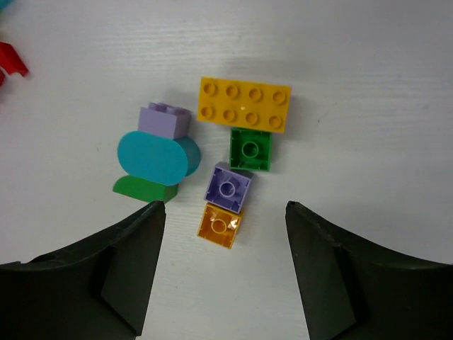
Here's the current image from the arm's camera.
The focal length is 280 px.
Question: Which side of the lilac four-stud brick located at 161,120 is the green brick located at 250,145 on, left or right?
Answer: Right.

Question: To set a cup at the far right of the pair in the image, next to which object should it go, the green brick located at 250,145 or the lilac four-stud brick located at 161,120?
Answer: The green brick.

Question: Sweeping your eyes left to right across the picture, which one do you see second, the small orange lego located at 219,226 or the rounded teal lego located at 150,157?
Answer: The small orange lego.

